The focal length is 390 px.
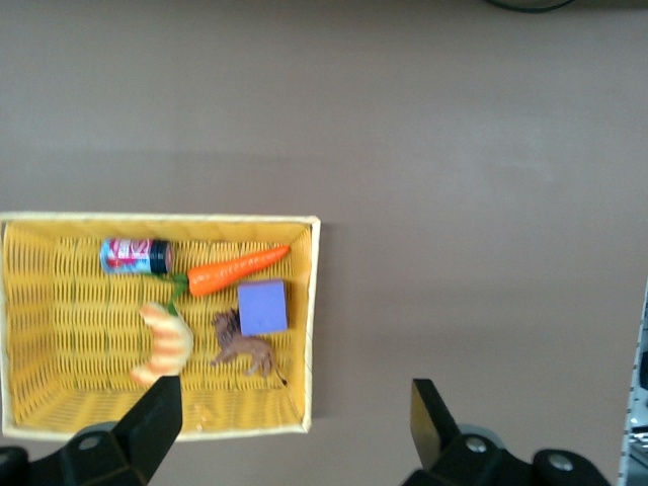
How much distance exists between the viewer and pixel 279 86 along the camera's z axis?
54.6 cm

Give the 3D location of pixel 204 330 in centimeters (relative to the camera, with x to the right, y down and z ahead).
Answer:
(-17.5, 12.3, 55.8)

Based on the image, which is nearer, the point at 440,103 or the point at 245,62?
the point at 245,62

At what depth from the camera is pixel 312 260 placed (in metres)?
0.512

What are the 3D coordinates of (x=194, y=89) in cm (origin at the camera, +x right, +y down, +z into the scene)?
(-18.0, -21.2, 53.4)

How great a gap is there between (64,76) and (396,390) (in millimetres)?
645

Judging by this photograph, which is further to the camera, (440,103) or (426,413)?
(440,103)

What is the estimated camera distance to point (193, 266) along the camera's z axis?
1.799ft

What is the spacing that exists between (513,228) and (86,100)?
0.639 m

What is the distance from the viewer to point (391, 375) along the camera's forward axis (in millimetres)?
602

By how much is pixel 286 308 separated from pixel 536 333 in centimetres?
40.7

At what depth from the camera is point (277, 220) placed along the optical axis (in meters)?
0.497

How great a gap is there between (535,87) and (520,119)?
0.053m

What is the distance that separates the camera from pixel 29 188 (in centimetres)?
52.2

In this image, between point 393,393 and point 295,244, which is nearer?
point 295,244

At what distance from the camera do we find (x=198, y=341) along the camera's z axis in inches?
22.00

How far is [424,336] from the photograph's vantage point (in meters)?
0.602
